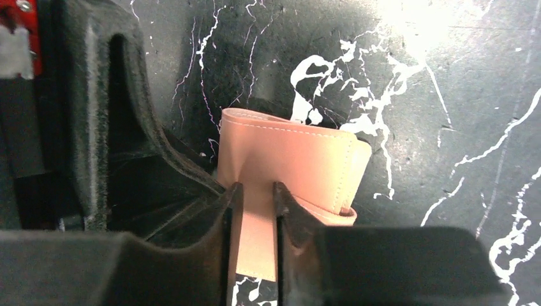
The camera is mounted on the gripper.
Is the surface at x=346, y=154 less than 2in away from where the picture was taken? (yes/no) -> No
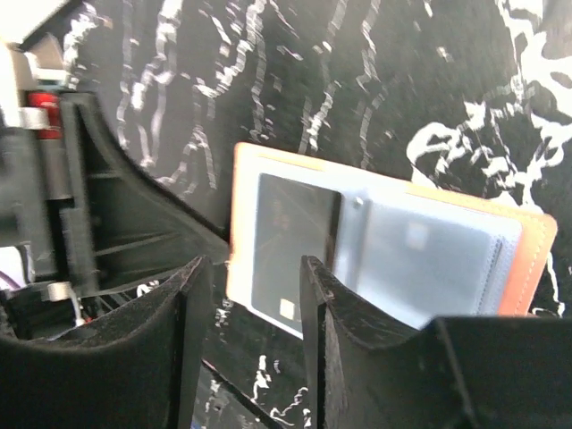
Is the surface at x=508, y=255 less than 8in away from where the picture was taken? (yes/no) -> Yes
